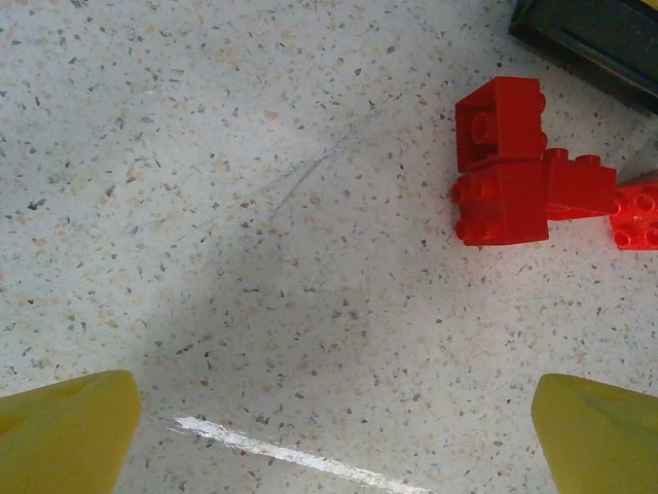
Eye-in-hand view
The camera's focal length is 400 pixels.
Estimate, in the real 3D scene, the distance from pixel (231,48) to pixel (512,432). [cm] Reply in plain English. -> Approximately 21.2 cm.
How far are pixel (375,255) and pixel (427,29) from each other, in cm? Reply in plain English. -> roughly 10.6 cm
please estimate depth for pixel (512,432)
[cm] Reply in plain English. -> It's about 18.7 cm away.
